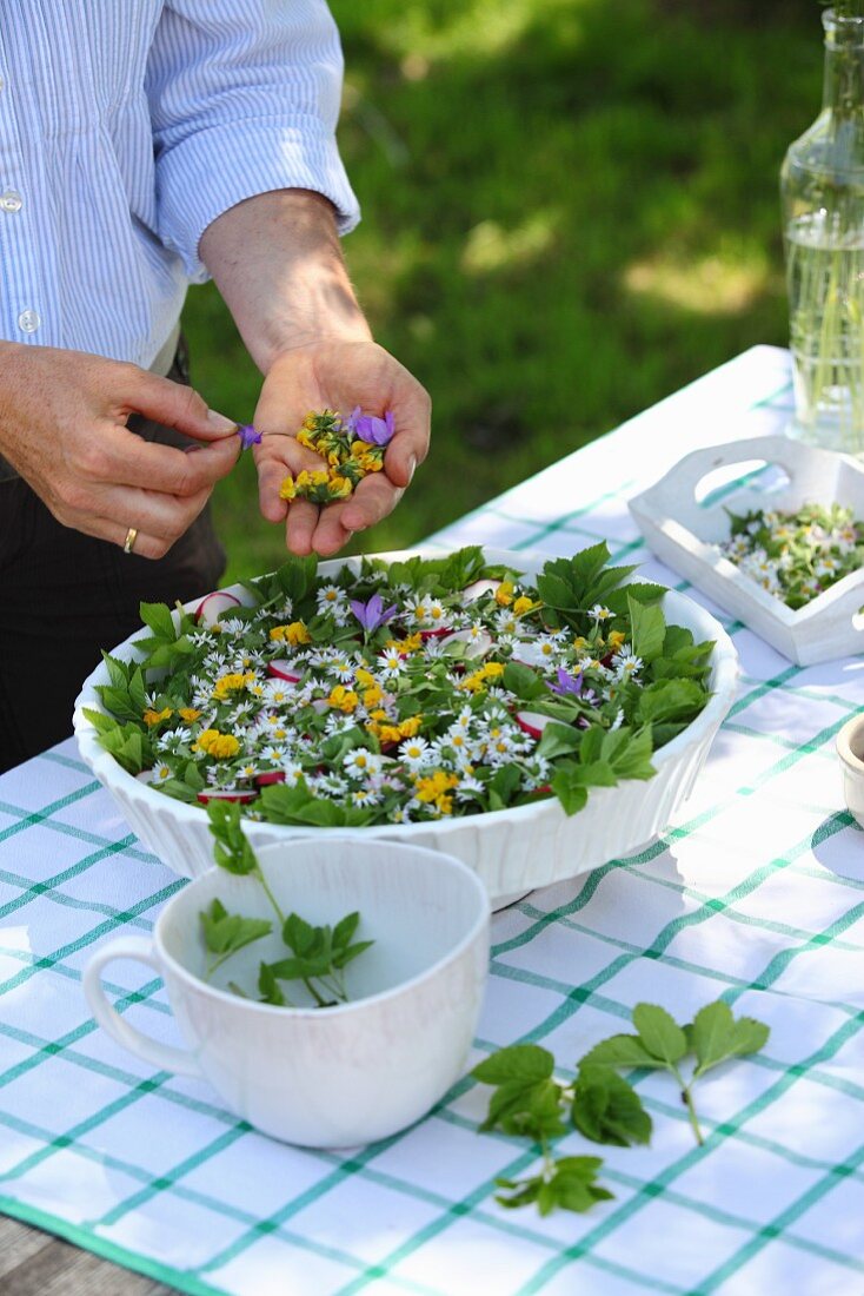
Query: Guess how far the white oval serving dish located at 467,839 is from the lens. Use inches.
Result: 46.5
